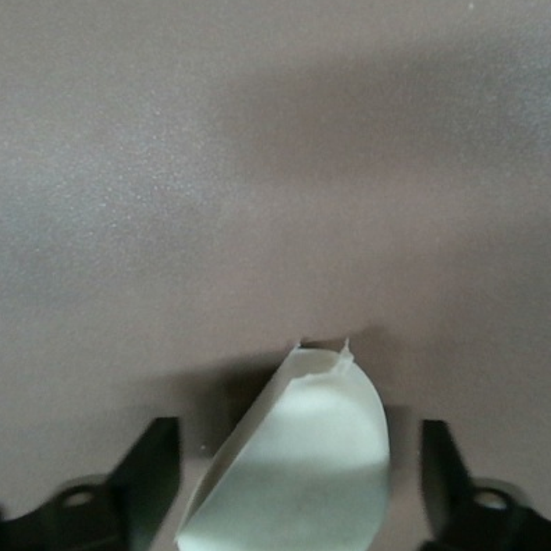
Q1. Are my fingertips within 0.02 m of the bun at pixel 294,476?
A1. no

